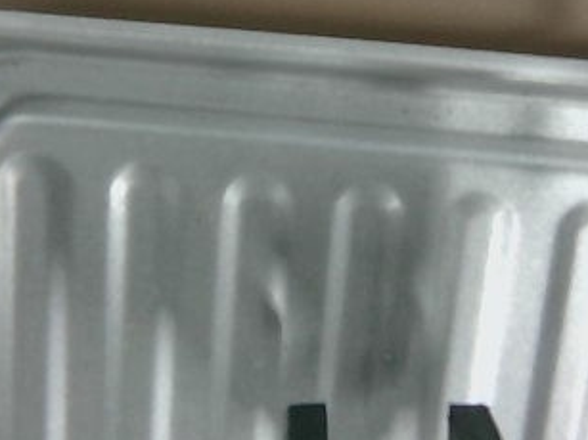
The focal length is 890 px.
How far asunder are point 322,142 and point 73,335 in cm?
6.0

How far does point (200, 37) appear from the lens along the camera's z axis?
0.496 ft

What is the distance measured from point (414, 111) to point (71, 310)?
74mm

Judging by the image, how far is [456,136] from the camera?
15.7cm

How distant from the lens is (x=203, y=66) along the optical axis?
0.154 metres

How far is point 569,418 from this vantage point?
0.173 metres

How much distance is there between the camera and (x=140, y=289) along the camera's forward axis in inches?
6.63

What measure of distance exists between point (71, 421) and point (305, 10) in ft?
0.299

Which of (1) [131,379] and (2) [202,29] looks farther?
(1) [131,379]

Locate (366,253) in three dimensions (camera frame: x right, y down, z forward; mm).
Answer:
(13, 6, 164)

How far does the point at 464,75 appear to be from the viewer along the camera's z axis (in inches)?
5.99

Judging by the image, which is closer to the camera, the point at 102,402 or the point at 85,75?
the point at 85,75

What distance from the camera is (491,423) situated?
15.1 centimetres

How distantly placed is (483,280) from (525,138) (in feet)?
0.091

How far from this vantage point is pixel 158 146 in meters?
0.160

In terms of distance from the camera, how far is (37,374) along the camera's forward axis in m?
0.175

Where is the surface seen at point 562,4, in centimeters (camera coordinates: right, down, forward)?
(4.6, -3.7, 15.0)

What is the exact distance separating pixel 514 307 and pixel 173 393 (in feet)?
0.218

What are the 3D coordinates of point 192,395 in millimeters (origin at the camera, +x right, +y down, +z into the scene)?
(-19, 33, 175)
